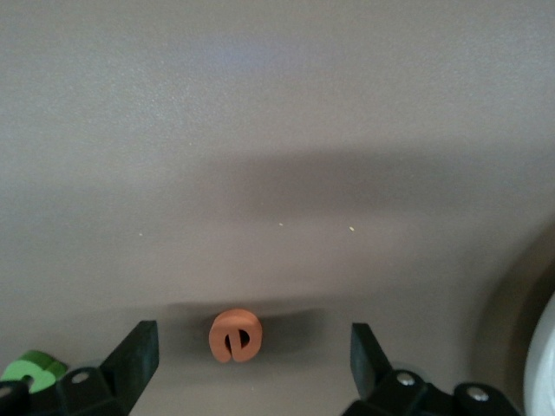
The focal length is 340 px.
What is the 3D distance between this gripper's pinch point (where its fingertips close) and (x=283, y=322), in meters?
0.014

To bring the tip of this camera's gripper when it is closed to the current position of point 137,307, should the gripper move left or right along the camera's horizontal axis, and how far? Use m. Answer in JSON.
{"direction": "left", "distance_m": 0.060}

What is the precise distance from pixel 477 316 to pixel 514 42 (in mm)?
129

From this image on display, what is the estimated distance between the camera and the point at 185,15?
0.462 feet

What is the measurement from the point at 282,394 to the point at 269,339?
0.110 ft

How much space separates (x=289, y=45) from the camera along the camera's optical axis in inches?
5.65

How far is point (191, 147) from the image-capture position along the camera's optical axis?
0.496 ft

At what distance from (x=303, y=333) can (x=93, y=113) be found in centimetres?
14.4

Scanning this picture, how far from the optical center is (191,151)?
5.97 inches

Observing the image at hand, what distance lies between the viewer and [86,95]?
14.7cm

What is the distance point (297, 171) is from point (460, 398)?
0.102 meters

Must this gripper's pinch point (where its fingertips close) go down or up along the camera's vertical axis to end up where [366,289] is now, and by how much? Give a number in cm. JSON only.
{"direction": "up", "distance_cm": 2.0}

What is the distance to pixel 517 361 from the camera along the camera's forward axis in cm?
17.3

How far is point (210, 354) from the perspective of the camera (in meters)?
0.172

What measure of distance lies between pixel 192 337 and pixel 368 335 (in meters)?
0.089

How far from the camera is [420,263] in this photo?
16.3cm

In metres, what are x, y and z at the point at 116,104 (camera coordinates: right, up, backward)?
(-0.072, 0.046, -0.147)

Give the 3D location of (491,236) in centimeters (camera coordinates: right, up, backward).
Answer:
(10.2, -1.3, -16.1)

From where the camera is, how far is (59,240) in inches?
6.26

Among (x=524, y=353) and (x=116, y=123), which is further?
(x=524, y=353)

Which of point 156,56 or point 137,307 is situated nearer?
point 156,56

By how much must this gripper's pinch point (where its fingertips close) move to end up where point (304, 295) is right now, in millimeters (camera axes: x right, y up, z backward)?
(23, 17, -2)

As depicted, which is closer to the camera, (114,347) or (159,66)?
(159,66)

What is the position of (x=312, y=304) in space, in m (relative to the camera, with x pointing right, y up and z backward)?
(0.016, -0.047, -0.167)

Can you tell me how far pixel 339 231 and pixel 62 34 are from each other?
0.149 m
